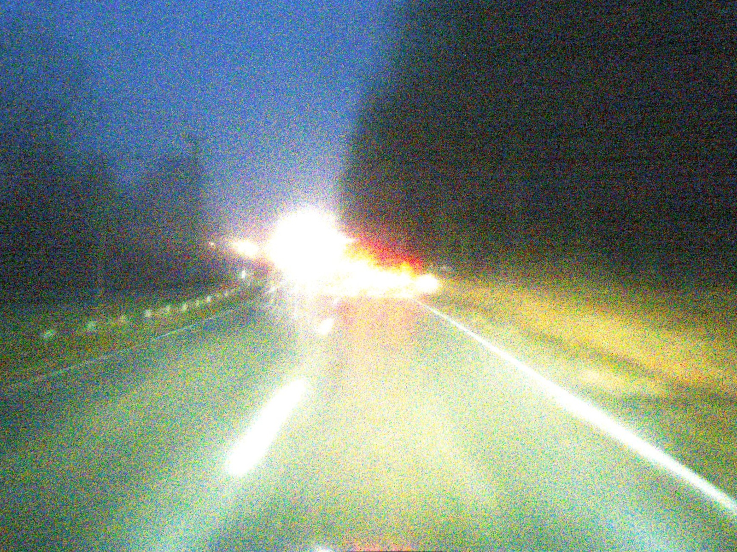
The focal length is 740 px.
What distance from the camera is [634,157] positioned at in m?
20.1

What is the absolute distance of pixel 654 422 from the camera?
7.41 meters

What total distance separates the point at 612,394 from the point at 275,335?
8925 mm

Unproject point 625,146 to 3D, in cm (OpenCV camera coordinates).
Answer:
(782, -377, 2238)

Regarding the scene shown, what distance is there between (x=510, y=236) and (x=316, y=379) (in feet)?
92.5

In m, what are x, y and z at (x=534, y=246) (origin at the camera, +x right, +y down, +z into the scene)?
(8.18, -1.40, 36.50)

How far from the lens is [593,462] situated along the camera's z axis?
6.20 m

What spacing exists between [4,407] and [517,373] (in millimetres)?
6666

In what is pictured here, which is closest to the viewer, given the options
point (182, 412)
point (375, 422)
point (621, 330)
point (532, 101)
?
point (375, 422)

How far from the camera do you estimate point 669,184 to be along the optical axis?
21.3 meters

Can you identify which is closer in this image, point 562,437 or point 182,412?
point 562,437

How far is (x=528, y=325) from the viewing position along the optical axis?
18.4 metres

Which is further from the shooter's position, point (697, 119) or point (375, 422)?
point (697, 119)

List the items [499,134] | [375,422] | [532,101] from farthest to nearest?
[499,134] → [532,101] → [375,422]

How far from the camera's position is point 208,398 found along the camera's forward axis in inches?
344

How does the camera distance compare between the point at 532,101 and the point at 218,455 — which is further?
the point at 532,101

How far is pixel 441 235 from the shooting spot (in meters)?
56.6

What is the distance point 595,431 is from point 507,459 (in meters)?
1.44

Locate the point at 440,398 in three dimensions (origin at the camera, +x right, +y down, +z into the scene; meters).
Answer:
(0.85, 1.39, 8.85)

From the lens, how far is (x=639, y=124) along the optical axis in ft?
66.3

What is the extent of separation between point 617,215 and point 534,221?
1417cm

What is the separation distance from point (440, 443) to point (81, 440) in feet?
10.5

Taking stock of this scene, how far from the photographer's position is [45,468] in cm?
578
